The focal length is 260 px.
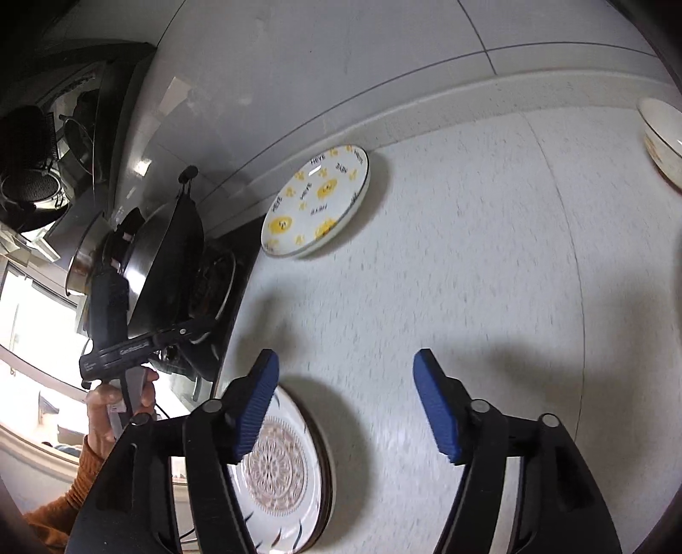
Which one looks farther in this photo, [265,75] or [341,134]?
[341,134]

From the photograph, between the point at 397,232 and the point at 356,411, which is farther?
the point at 397,232

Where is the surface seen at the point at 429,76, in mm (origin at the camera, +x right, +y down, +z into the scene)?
(146, -332, 282)

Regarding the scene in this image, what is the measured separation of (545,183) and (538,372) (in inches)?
8.46

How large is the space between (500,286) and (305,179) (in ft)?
1.42

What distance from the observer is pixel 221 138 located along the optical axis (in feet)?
1.60

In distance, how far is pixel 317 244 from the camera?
0.37 metres

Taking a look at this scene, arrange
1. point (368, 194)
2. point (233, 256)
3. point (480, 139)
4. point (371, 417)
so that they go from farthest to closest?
point (233, 256), point (368, 194), point (480, 139), point (371, 417)

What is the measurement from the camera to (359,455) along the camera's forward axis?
225 millimetres

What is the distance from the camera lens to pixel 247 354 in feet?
1.37

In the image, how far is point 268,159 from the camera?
53.2 cm

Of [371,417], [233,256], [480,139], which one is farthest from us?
[233,256]

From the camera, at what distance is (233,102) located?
1.279 feet

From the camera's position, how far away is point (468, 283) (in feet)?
0.78

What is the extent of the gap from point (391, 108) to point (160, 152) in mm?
627

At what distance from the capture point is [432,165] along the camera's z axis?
334mm

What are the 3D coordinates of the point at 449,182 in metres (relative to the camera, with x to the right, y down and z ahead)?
(0.152, -0.144, 0.302)

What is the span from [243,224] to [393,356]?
570 millimetres

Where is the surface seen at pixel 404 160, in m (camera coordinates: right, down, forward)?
(0.112, -0.211, 0.376)

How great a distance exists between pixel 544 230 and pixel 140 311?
57.1cm

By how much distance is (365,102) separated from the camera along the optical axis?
358 millimetres

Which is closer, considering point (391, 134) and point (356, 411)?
point (356, 411)

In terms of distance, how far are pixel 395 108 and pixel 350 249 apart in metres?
0.27
